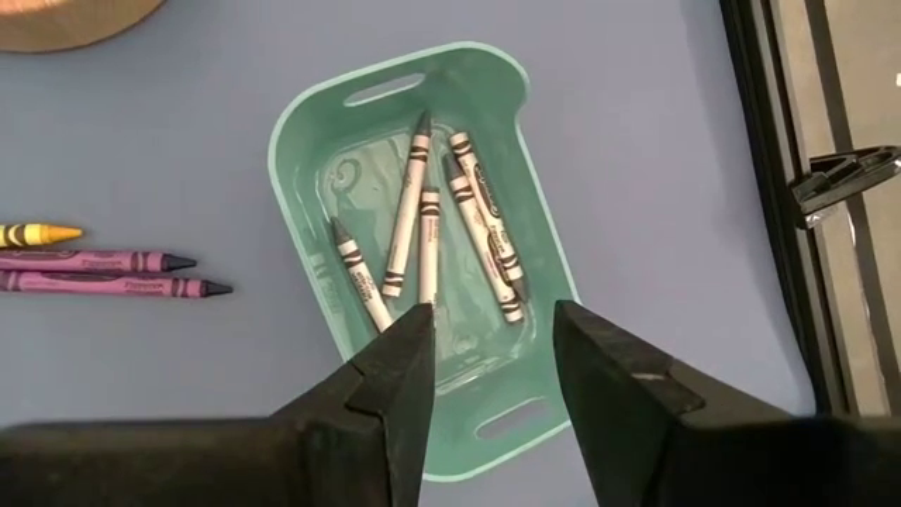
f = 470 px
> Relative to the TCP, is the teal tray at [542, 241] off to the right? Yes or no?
Yes.
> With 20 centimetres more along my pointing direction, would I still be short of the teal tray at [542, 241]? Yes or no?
No.
